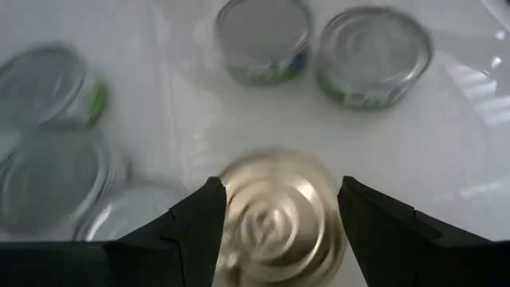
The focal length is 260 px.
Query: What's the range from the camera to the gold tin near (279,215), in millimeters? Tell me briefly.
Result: 149 millimeters or so.
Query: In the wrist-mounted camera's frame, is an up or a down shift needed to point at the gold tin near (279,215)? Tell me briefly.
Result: Down, as the camera sees it.
